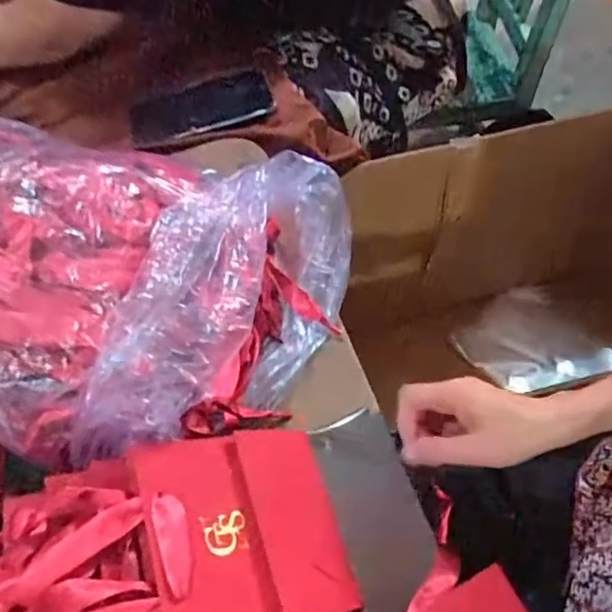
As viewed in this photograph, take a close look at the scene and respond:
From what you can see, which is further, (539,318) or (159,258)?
(539,318)

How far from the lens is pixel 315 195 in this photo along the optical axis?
0.51 meters

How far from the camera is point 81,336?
17.11 inches

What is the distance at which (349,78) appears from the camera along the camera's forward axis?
0.82 m

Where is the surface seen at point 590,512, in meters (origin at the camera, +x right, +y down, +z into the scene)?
(0.247, 0.179, 0.468)

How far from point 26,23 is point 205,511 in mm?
608

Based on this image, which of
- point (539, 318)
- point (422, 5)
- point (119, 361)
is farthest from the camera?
point (539, 318)

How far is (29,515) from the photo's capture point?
1.298ft

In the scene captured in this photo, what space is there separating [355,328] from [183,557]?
0.72 meters

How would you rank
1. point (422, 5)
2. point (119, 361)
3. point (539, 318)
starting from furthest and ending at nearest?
1. point (539, 318)
2. point (422, 5)
3. point (119, 361)

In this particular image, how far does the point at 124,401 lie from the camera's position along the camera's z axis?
0.40 metres

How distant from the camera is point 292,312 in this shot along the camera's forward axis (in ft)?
1.68

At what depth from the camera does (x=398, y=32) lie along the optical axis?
82.0cm

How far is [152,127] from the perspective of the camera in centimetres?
75.1

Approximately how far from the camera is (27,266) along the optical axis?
45.2 cm

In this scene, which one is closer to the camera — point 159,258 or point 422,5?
point 159,258

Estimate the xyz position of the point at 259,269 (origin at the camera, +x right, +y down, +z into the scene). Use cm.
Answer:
(-3.3, -2.7, 46.4)

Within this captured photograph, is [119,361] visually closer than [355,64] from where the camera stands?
Yes

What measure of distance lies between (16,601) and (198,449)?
13.2 cm

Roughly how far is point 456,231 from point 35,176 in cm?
61.2

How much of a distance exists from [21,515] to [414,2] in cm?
76.0

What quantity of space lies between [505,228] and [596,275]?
0.20 meters

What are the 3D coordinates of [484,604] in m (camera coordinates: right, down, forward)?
(0.126, 0.210, 0.387)
